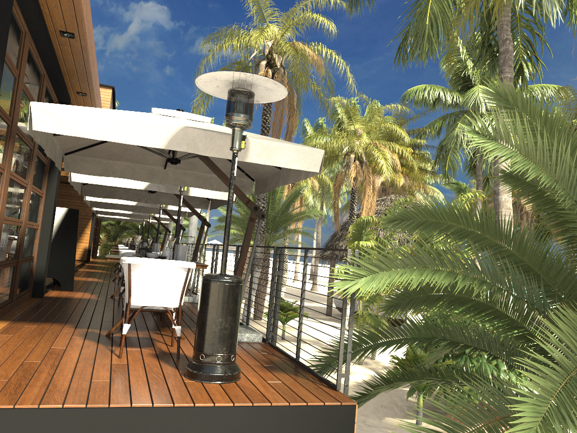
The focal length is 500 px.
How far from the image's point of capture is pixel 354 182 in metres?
21.3

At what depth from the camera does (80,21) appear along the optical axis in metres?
4.85

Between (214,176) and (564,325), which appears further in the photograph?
(214,176)

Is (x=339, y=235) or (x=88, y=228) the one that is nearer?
(x=88, y=228)

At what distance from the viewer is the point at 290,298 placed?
3378cm

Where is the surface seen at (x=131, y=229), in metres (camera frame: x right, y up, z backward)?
(-10.27, -1.49, -32.58)

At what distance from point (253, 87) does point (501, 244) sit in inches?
101

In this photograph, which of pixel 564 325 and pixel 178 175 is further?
pixel 178 175

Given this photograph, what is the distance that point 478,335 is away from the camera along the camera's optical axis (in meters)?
4.05

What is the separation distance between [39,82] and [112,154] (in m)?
1.16

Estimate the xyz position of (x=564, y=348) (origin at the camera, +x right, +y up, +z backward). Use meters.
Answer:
(1.27, -0.65, -2.30)

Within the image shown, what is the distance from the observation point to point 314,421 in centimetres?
314

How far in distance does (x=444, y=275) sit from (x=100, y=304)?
17.1 ft

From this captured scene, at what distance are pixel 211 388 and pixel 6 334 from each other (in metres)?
2.25

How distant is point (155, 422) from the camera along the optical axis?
2.84 m

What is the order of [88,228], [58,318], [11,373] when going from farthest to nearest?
1. [88,228]
2. [58,318]
3. [11,373]

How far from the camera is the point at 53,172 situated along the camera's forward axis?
723cm

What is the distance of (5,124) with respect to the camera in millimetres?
4510

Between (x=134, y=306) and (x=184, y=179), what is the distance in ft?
7.68

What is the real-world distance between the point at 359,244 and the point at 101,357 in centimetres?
919

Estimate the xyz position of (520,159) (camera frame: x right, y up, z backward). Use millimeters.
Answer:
(1447, 297, -3117)

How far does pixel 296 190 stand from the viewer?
65.1 feet

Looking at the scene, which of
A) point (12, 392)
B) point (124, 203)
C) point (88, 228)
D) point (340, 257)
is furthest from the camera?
point (340, 257)
